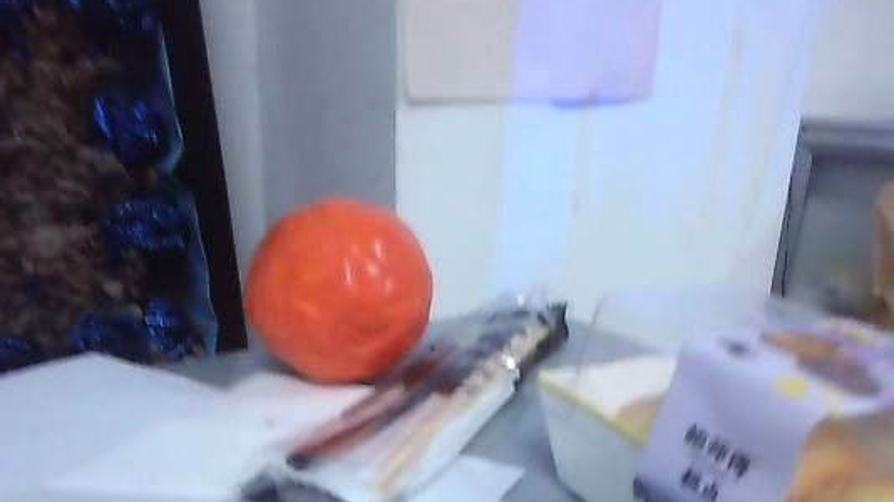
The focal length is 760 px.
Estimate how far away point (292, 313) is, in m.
0.29
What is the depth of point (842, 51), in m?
1.30
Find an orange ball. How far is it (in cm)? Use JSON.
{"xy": [339, 275], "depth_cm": 28.5}
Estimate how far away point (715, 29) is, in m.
0.75
